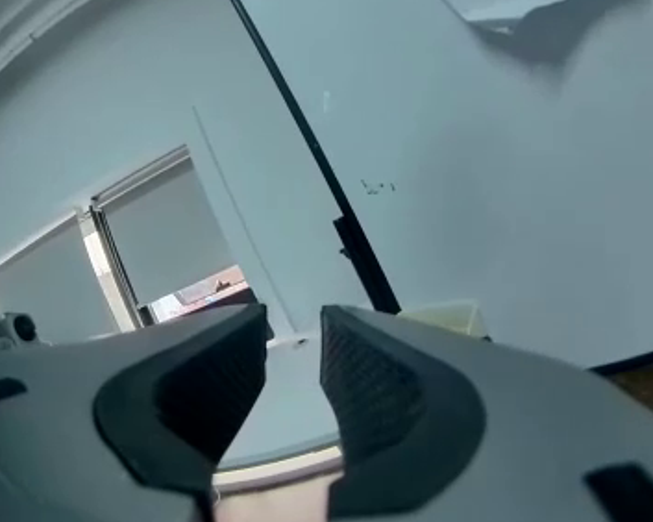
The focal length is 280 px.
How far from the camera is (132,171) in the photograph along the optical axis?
3.980 feet

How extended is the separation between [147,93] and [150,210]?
2.060ft

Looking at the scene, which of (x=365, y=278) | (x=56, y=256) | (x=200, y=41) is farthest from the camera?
(x=56, y=256)

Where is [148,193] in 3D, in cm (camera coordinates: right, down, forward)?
(-94.4, -31.5, 127.9)

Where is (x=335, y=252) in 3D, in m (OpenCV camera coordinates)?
(0.040, -0.035, 1.226)

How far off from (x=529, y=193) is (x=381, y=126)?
187 millimetres

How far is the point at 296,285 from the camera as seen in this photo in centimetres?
124.9

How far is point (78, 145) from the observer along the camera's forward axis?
1.097 meters

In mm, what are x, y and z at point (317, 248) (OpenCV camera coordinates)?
(-39, -50, 1224)

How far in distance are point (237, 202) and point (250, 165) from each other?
0.177m

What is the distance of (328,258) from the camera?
1232 millimetres

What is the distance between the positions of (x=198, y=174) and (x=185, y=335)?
4.108 ft

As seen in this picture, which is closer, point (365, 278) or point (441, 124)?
point (441, 124)

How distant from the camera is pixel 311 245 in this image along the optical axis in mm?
1220

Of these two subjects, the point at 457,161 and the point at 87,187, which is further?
the point at 87,187

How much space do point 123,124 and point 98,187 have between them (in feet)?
1.243

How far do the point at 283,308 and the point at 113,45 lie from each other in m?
1.714

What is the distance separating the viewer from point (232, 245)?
3.967 ft

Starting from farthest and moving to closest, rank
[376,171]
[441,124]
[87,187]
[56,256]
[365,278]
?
1. [56,256]
2. [87,187]
3. [365,278]
4. [376,171]
5. [441,124]

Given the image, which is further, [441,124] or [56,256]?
[56,256]

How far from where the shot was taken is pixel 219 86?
3.526 feet

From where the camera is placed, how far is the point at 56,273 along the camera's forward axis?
1327 millimetres

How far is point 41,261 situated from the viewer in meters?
1.309
